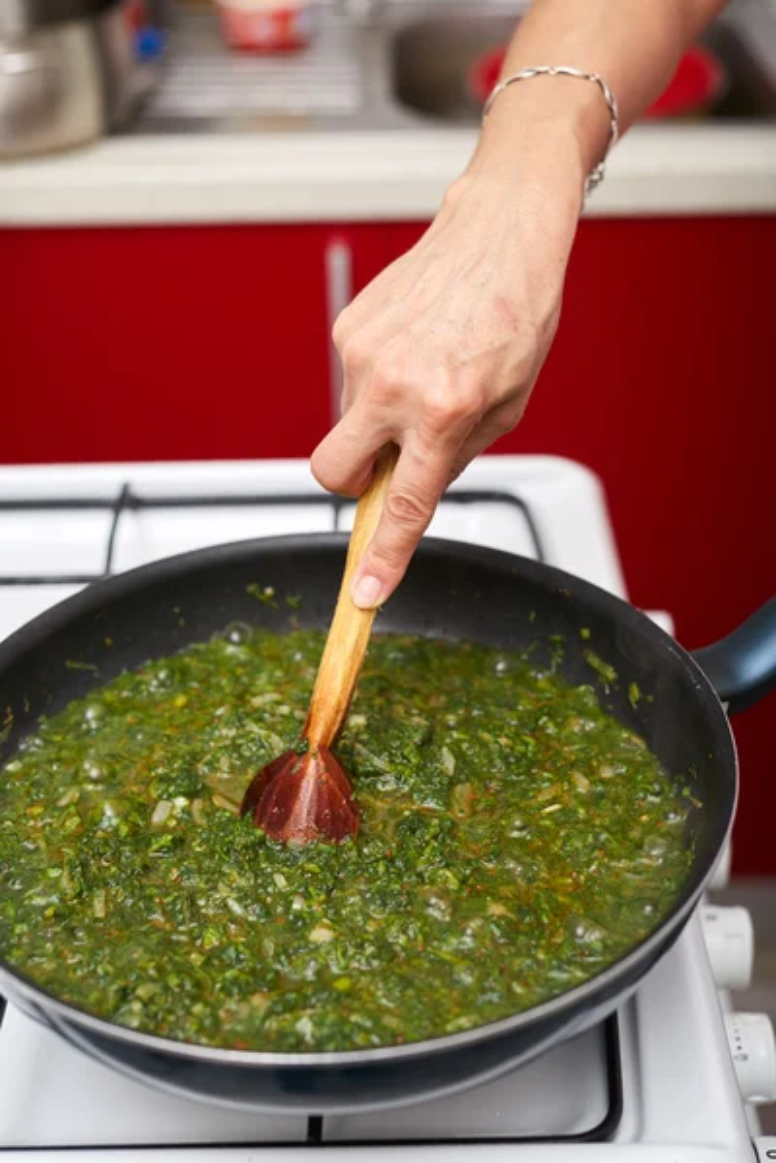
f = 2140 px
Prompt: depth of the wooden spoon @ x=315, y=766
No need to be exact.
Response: 88 cm.

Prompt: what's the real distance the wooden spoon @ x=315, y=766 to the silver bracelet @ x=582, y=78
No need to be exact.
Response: 35 cm.

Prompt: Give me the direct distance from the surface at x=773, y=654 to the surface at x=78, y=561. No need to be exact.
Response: 37 cm.

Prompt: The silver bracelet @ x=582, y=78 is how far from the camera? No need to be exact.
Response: 99 cm.

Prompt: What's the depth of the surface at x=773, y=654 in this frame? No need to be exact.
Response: 89 cm.

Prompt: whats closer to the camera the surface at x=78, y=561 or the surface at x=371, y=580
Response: The surface at x=371, y=580.

